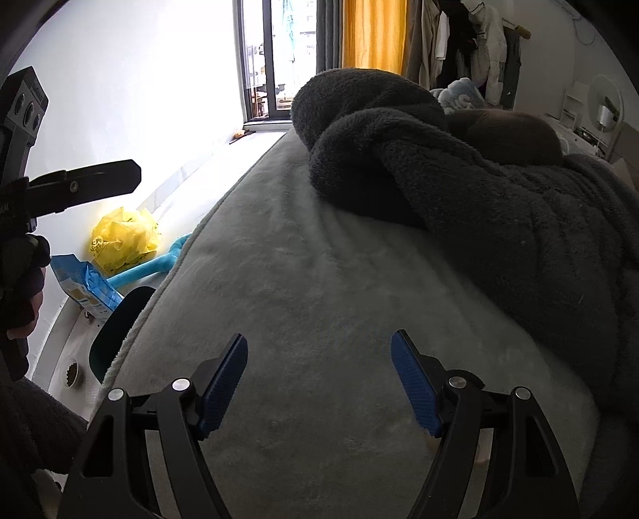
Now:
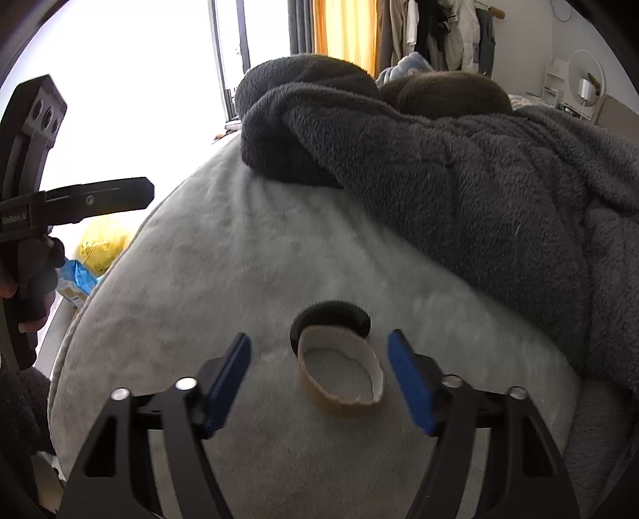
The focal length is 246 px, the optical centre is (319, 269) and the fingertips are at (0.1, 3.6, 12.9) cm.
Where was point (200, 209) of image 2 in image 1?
[269, 240]
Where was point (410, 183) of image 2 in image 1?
[506, 247]
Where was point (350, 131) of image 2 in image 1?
[457, 182]
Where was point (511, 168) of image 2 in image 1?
[578, 236]
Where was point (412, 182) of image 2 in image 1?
[508, 246]
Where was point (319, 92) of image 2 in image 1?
[423, 129]
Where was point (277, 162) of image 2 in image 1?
[356, 193]
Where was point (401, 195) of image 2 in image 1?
[496, 257]
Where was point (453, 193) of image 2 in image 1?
[536, 259]
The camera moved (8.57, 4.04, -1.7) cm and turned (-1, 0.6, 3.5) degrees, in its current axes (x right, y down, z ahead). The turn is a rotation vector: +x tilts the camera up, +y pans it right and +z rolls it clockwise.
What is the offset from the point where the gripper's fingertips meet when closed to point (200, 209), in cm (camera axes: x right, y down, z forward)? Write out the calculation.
In image 1: (269, 240)
Lens distortion: too large to triangulate
Depth by eye ≈ 25.6 cm
Right of the camera ≈ -13.8 cm
Down from the camera ≈ -7.0 cm
From the fingertips = (right, down, depth) - fingertips = (-13.8, -7.0, 25.6) - (0.1, 3.6, 12.9) = (-13.9, -10.6, 12.7) cm
Between the fingers? no
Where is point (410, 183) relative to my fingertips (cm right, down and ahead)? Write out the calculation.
In image 1: (506, 247)
Lens distortion: too large to triangulate
Depth by eye ≈ 19.0 cm
Right of the camera ≈ 7.7 cm
Down from the camera ≈ -7.4 cm
From the fingertips = (right, down, depth) - fingertips = (7.7, -7.4, 19.0) - (0.1, 3.6, 12.9) = (7.6, -11.0, 6.1) cm
Between the fingers? no
